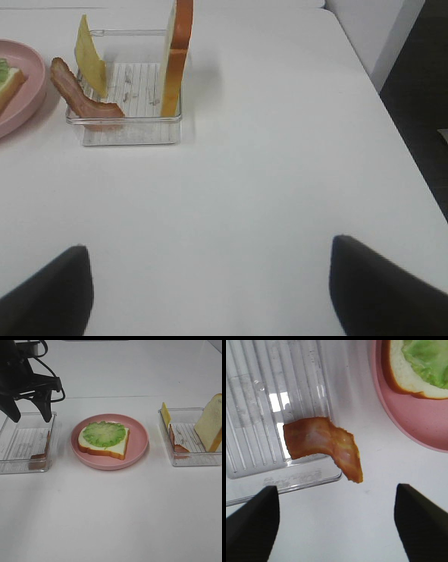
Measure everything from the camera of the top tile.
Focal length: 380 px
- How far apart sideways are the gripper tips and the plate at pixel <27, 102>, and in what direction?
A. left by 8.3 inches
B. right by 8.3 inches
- A.
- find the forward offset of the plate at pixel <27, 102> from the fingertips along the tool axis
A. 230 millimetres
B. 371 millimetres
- B.
